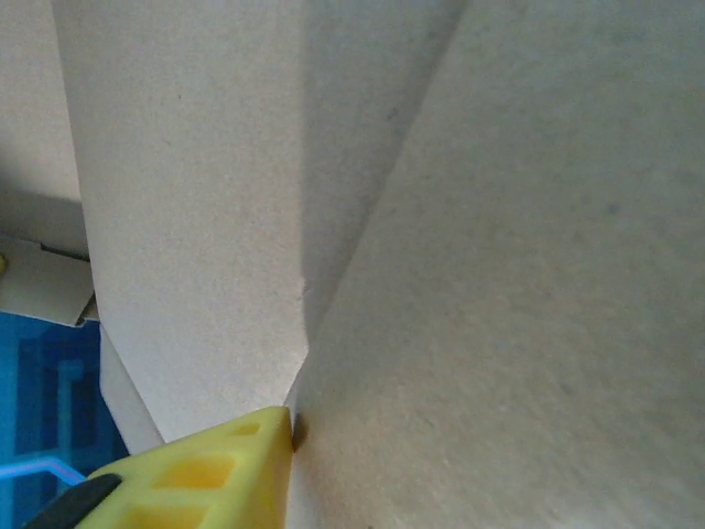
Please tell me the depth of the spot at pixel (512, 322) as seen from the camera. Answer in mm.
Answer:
The spot at pixel (512, 322) sits about 53 mm away.
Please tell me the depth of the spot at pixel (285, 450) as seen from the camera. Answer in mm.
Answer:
The spot at pixel (285, 450) sits about 88 mm away.
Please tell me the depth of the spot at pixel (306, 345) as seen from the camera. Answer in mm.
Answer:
The spot at pixel (306, 345) sits about 95 mm away.
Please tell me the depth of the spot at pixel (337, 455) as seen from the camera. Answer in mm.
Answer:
The spot at pixel (337, 455) sits about 81 mm away.
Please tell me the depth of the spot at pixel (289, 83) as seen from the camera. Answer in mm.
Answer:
The spot at pixel (289, 83) sits about 80 mm away.
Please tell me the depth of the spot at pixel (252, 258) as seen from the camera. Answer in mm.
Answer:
The spot at pixel (252, 258) sits about 104 mm away.
